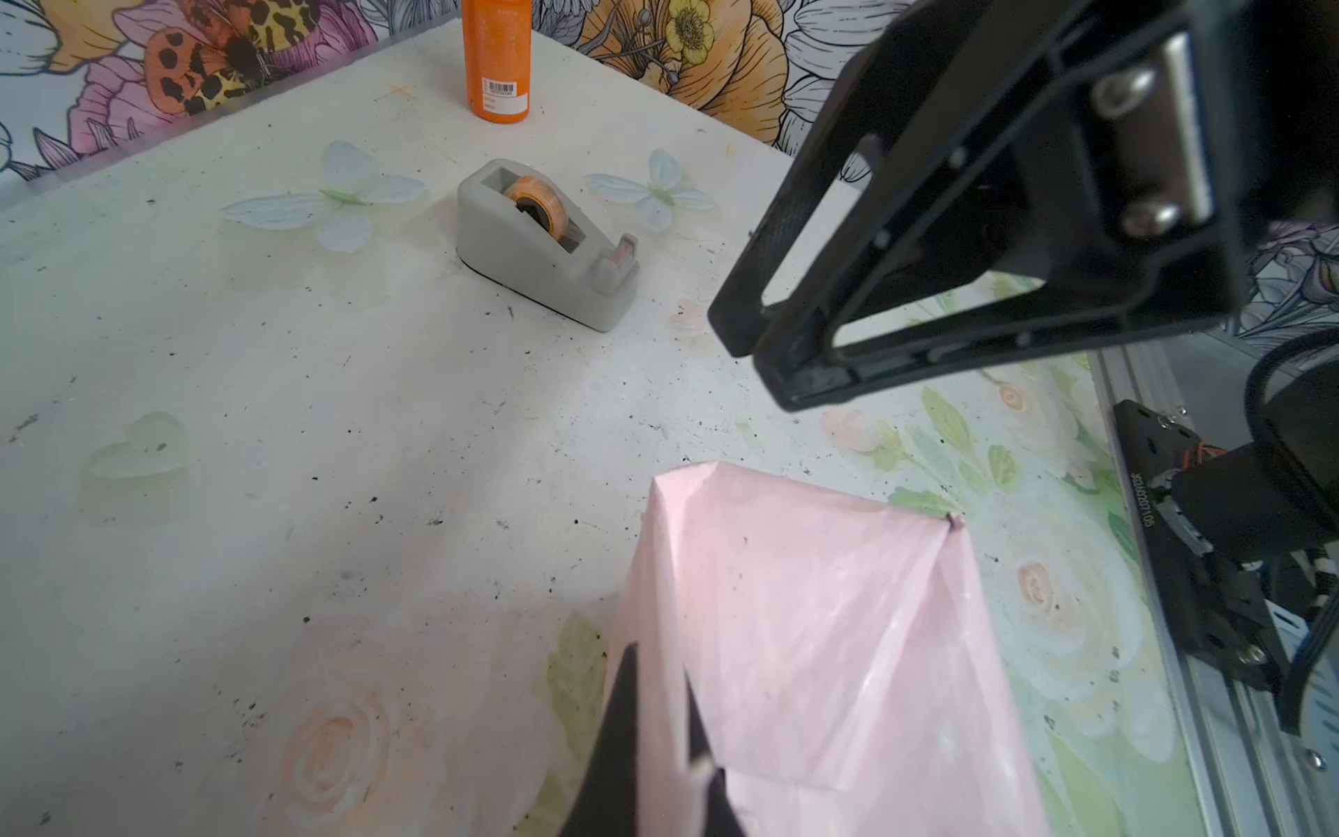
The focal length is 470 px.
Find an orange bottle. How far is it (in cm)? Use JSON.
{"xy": [496, 61], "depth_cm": 37.8}
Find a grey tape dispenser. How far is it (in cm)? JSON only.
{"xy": [539, 246], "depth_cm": 28.8}
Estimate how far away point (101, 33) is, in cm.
29.8
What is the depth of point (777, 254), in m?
0.12
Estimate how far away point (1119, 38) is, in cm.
6.7
